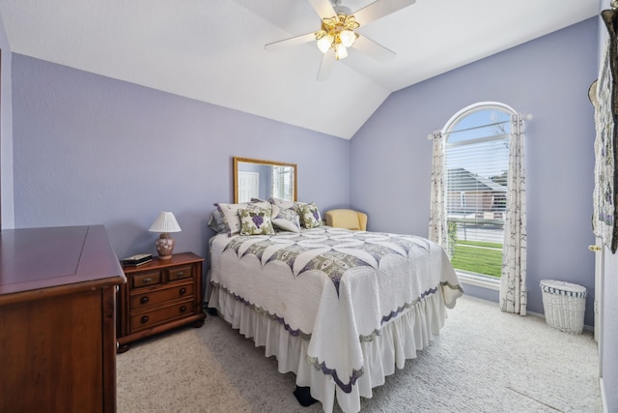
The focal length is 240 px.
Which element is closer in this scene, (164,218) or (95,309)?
(95,309)

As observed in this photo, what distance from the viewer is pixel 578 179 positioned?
8.03 feet

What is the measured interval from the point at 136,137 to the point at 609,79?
10.8 ft

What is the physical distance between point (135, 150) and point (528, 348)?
159 inches

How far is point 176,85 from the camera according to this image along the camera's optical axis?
2652mm

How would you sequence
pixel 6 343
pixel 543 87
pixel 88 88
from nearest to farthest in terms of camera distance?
pixel 6 343, pixel 88 88, pixel 543 87

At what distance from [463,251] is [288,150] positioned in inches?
114

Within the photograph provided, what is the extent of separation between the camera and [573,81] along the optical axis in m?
2.48

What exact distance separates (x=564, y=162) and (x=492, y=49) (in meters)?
1.52

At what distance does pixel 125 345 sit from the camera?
1996 mm

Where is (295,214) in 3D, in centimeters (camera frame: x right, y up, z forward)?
(-17, -10, 310)

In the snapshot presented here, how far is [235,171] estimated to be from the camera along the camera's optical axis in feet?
10.3

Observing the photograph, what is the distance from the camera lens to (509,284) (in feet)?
8.98

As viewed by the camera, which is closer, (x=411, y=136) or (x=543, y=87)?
(x=543, y=87)

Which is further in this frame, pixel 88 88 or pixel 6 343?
pixel 88 88

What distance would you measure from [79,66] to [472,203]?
179 inches

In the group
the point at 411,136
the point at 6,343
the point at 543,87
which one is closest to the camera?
the point at 6,343

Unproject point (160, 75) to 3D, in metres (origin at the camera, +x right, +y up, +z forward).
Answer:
(-1.53, 1.34, 2.52)

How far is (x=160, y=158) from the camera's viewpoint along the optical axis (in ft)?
8.64

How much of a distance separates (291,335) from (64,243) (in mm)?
1294

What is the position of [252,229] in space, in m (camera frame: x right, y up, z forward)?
(-0.61, -0.25, 2.62)

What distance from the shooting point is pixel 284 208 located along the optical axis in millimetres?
3111

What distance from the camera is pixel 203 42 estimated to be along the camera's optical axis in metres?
2.40
